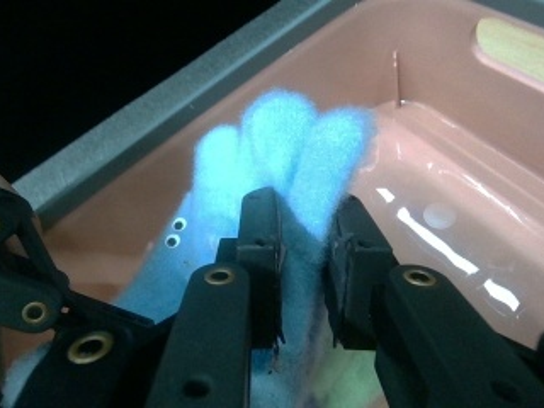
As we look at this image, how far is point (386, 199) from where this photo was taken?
21.5 cm

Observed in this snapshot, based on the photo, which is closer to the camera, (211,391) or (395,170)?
(211,391)

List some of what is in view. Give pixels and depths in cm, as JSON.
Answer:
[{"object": "pink bin", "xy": [497, 170], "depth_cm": 20.3}]

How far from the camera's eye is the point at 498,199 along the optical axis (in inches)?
7.73

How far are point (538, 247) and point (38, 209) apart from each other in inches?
9.52

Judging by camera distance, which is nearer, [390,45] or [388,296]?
[388,296]

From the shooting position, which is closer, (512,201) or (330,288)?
(330,288)

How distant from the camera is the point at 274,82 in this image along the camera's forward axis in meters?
0.195

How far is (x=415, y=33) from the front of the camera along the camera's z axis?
0.652 ft

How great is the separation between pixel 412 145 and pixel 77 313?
0.205 m

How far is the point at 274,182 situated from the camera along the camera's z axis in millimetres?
102

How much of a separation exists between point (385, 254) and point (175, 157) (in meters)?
0.144

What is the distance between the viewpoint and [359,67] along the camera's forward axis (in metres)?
0.216

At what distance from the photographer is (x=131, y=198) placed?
0.638ft

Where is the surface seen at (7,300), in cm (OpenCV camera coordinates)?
(-5.6, 2.0, 7.6)

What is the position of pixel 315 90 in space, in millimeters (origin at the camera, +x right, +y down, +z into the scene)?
(25, -65, 212)

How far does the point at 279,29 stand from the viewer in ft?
0.599
